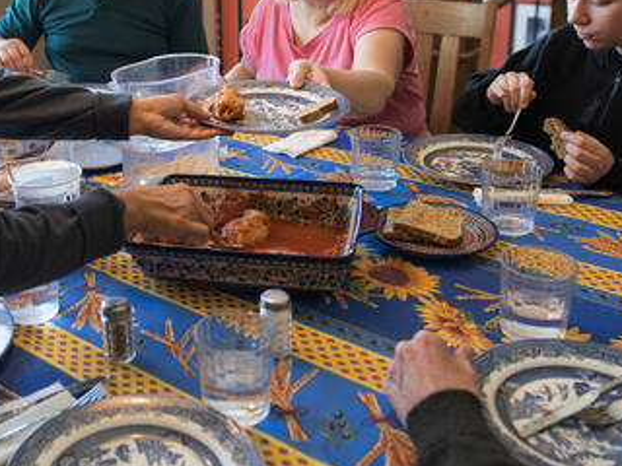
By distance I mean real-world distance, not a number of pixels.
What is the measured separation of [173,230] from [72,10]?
175 cm

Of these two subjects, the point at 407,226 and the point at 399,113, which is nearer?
the point at 407,226

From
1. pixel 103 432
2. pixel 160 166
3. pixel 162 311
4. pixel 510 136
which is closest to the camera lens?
pixel 103 432

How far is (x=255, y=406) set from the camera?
38.5 inches

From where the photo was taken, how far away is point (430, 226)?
1.40m

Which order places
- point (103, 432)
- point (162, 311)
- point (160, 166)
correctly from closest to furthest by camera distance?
point (103, 432) < point (162, 311) < point (160, 166)

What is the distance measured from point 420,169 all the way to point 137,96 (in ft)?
2.04

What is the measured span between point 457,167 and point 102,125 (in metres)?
0.76

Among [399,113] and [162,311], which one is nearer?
[162,311]

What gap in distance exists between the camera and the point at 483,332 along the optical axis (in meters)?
1.18

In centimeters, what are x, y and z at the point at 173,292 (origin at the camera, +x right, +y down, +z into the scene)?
(-22, 9, 126)

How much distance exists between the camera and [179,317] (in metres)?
1.19

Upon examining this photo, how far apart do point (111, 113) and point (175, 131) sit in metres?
0.14

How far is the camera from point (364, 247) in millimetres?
1416

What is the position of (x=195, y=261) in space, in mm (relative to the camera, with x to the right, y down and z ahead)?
(-179, 43, 1227)

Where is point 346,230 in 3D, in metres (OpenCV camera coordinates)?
(0.06, -0.01, 1.37)

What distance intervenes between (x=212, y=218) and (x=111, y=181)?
43 centimetres

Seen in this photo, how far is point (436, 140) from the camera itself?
6.22 feet

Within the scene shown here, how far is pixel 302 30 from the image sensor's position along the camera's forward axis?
2483 mm

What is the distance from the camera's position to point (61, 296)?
1.24m

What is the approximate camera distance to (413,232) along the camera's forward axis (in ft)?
4.57

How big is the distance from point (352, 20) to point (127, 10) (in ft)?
2.74

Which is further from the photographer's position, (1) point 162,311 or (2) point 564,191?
(2) point 564,191
